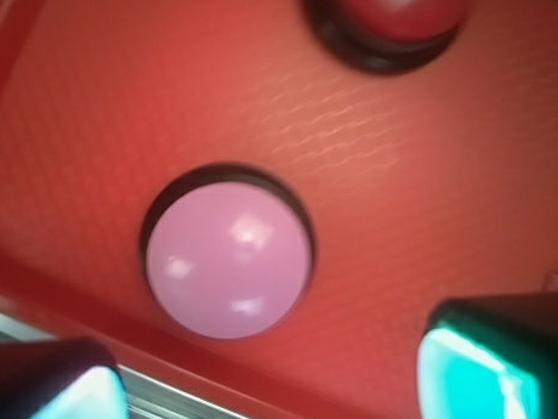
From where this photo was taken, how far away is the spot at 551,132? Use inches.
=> 8.6 inches.
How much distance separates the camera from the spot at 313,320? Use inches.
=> 8.2 inches.
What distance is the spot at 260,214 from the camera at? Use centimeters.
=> 16.9 centimeters.
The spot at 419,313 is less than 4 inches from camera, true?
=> No.
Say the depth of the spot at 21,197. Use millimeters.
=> 187 millimeters.
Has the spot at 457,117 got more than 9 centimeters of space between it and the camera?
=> Yes.
